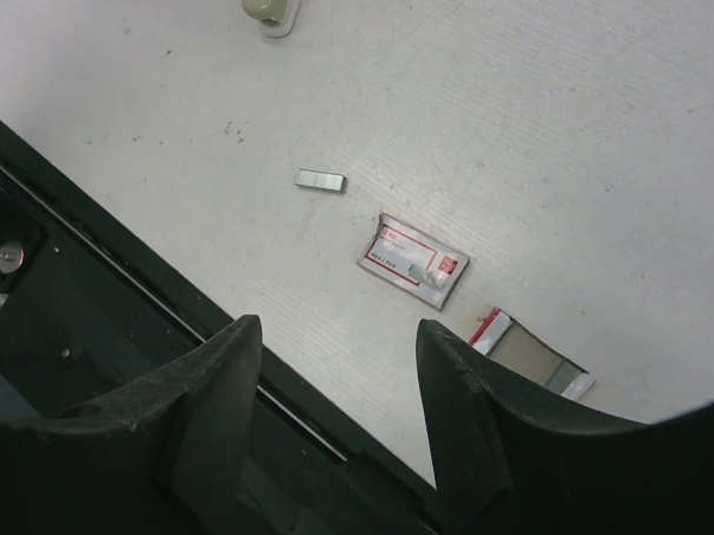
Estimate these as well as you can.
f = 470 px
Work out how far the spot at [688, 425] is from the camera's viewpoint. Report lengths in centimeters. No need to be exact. 4 cm.
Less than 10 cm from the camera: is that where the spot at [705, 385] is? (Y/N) N.
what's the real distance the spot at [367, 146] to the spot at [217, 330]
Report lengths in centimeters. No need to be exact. 18 cm.
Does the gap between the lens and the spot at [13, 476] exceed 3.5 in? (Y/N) N.
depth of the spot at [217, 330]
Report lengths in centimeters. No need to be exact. 36 cm.
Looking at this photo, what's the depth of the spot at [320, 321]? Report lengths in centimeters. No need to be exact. 33 cm.
